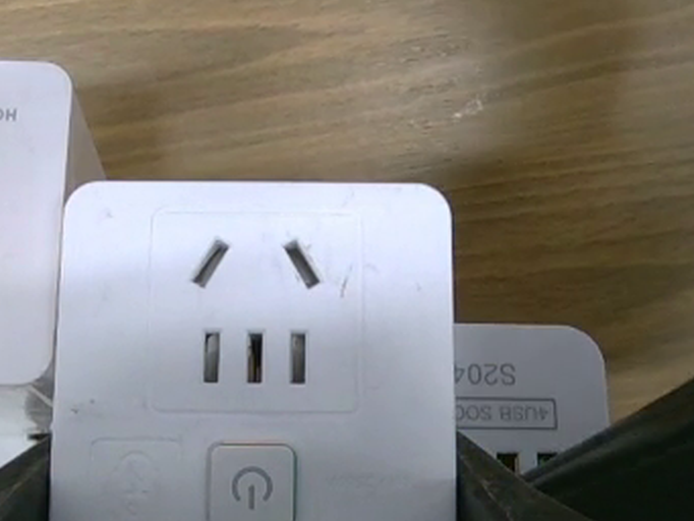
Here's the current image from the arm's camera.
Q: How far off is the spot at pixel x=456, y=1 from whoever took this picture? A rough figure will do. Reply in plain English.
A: I'd say 205 mm.
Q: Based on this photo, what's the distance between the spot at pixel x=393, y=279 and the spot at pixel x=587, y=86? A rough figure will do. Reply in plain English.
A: Around 120 mm, point to point.
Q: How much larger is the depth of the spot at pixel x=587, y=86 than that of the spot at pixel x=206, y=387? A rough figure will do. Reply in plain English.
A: That's about 102 mm.
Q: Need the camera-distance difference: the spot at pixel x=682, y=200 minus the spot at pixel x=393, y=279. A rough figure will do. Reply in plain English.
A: Around 104 mm deeper.
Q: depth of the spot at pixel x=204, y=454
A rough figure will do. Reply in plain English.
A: 108 mm.
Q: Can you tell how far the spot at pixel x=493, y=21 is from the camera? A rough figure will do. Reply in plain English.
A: Depth: 207 mm.
